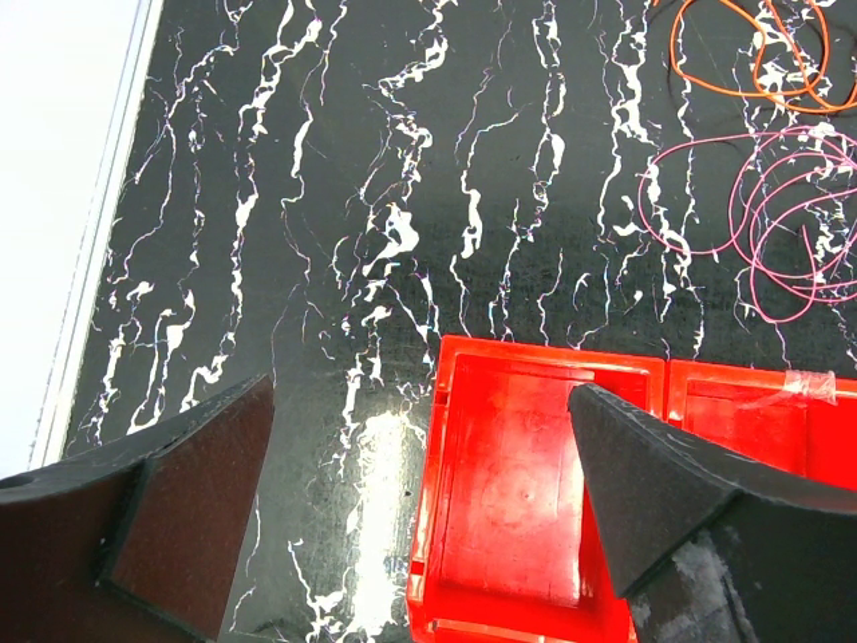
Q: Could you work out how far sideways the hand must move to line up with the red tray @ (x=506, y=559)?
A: right: 51 mm
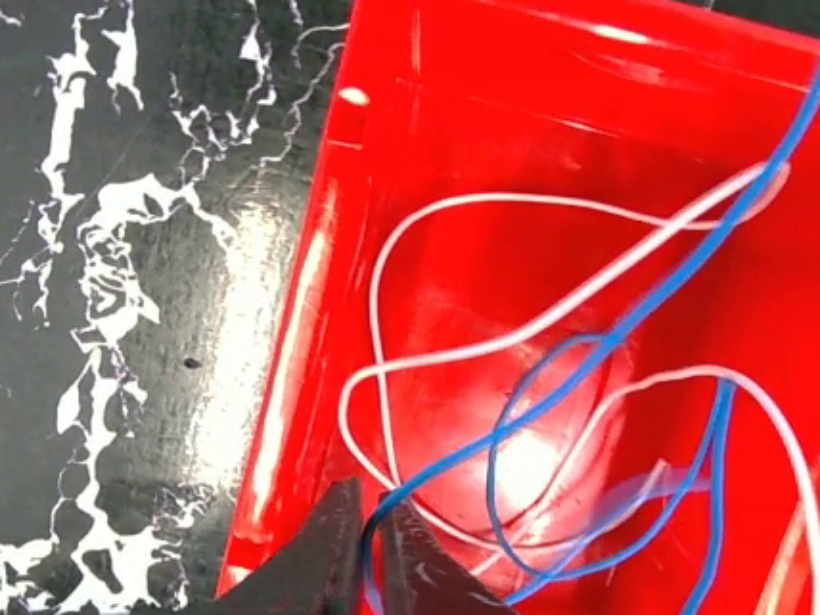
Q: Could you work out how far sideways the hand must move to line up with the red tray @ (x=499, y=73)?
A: right: 28 mm
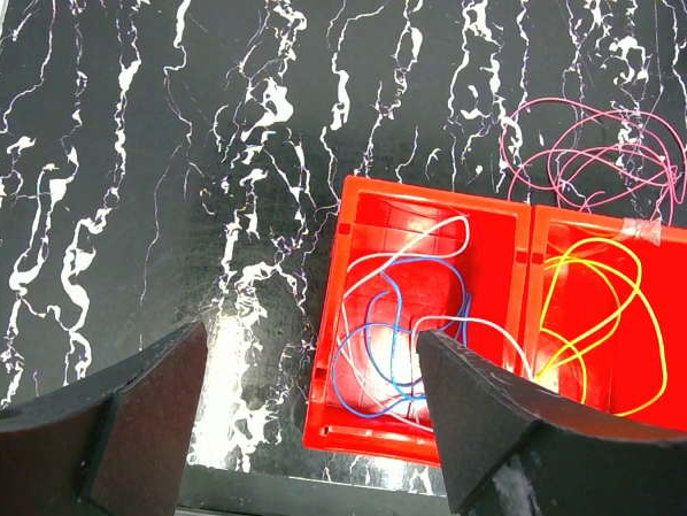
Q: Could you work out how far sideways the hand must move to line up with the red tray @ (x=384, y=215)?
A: right: 46 mm
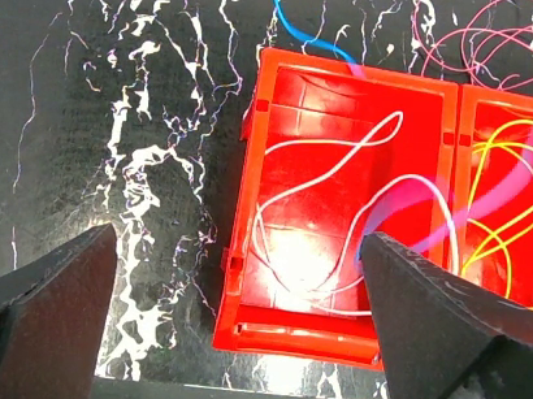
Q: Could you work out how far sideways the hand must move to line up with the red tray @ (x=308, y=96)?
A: right: 40 mm
